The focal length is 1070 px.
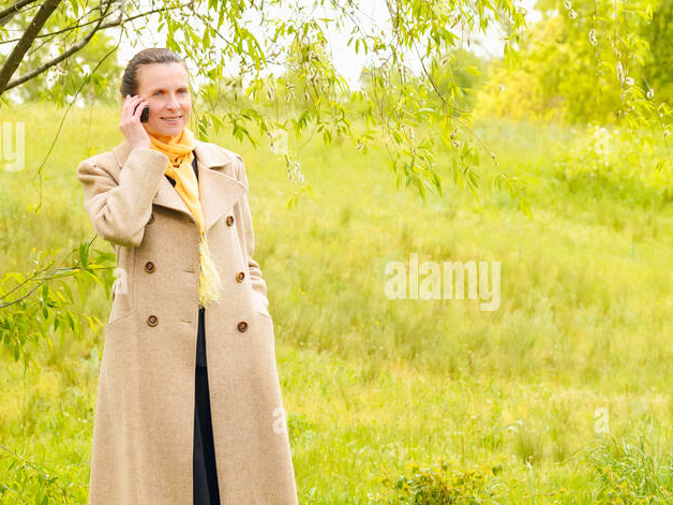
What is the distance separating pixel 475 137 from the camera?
15.9ft

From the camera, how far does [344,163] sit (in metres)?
20.1

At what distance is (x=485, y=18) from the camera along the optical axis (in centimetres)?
488

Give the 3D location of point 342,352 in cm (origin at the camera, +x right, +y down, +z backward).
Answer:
(6, 99, -1065)

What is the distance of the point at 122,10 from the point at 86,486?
2736 mm

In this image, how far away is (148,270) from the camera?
369 centimetres

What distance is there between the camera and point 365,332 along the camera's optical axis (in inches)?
439

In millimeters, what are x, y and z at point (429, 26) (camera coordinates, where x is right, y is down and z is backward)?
(404, -971, -4689)

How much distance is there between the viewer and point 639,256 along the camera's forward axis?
1524cm

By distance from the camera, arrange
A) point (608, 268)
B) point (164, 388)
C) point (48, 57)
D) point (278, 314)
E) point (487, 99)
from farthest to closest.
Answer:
point (487, 99) → point (608, 268) → point (278, 314) → point (48, 57) → point (164, 388)

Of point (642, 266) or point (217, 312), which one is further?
point (642, 266)

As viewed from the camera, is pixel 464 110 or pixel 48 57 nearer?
pixel 464 110

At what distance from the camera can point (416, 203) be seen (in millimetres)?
17517

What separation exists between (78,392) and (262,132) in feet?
13.6

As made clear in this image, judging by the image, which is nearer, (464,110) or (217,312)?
(217,312)

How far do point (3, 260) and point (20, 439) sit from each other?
4.16 metres

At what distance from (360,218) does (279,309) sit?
14.0 ft

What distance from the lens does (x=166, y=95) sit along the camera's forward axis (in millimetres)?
3823

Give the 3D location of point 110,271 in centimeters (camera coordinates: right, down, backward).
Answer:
(-101, 9, -495)

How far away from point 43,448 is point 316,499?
200 cm

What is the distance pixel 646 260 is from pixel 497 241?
217 cm

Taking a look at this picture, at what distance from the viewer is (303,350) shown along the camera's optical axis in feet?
34.9

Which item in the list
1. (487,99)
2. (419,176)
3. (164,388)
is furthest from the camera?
(487,99)
